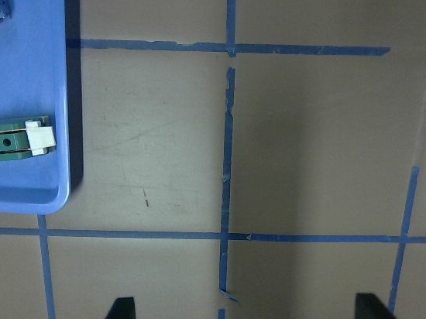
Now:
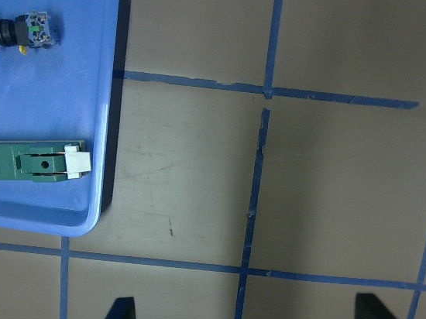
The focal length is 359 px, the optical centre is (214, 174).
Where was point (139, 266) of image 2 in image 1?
[118, 240]
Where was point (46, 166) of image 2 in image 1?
[8, 143]
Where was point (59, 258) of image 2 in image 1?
[37, 237]
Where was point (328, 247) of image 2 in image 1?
[307, 206]
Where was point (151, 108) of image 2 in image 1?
[112, 76]
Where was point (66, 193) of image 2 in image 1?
[36, 171]
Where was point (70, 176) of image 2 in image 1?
[34, 153]
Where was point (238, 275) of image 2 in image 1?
[218, 241]
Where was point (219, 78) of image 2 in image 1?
[179, 39]
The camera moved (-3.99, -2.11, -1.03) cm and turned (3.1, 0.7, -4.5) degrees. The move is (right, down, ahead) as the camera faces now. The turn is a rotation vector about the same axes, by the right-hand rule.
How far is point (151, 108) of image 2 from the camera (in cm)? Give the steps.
Match in image 1: (112, 76)
Lens distortion: small
Without the rotation = (112, 76) rotated by (-3.1, -0.7, 4.5) degrees = (116, 89)
Disparity in x = 116 - 151 = -35 px
Pixels from centre = 116 - 214 = -98 px
Depth = (focal length * move right - pixels from centre * move ahead) / disparity = (359 * (-3.99) - (-98) * (-1.03)) / (-35) = (-1432.41 - 100.94) / (-35) = -1533.35 / (-35) = 43.8 cm
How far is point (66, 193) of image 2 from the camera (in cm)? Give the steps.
Match in image 1: (36, 171)
Lens distortion: small
Without the rotation = (36, 171) rotated by (-3.1, -0.7, 4.5) degrees = (31, 176)
Disparity in x = 31 - 66 = -35 px
Pixels from centre = 31 - 214 = -183 px
Depth = (focal length * move right - pixels from centre * move ahead) / disparity = (359 * (-3.99) - (-183) * (-1.03)) / (-35) = (-1432.41 - 188.49) / (-35) = -1620.9 / (-35) = 46.3 cm
